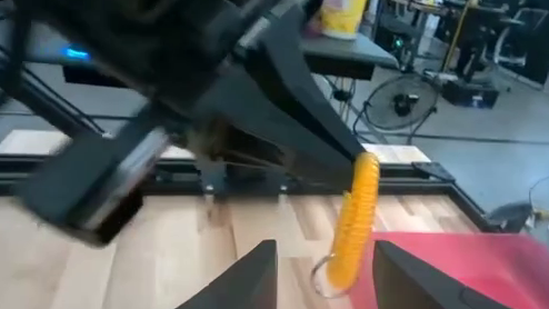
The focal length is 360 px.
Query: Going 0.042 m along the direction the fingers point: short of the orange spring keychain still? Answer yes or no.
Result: No
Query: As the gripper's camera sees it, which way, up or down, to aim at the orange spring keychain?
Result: Down
